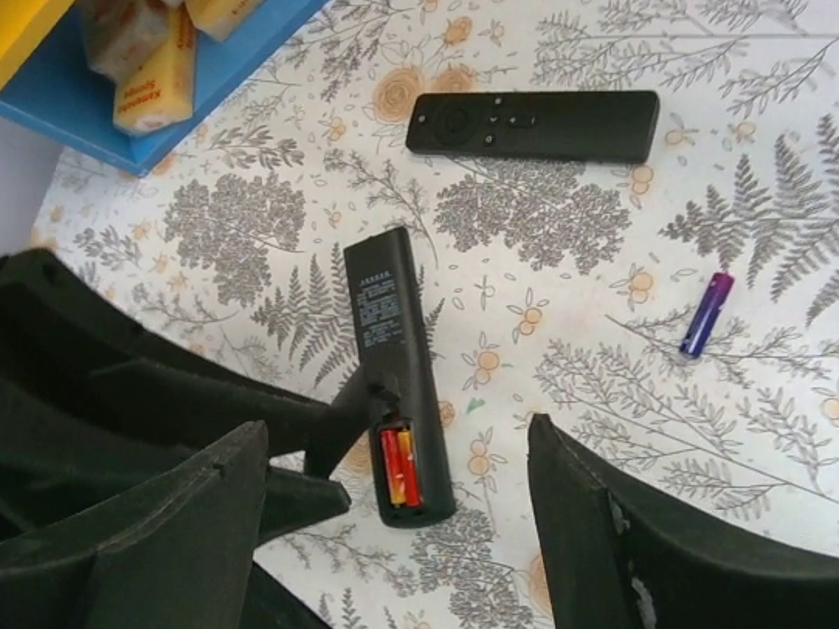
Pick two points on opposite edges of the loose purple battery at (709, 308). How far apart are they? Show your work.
Actual size ≈ 4.4 cm
Endpoints: (687, 356), (726, 273)
Apparent size = √((726 - 687)² + (356 - 273)²) = 92 px
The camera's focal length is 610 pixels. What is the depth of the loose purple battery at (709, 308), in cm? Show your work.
Distance from the camera = focal length × actual size / apparent size = 610 × 4.4 / 92 = 29.2 cm
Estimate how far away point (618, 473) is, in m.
0.109
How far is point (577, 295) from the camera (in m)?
0.336
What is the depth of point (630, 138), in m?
0.321
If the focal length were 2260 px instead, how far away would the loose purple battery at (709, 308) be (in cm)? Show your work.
Distance from the camera = focal length × actual size / apparent size = 2260 × 4.4 / 92 = 108.1 cm
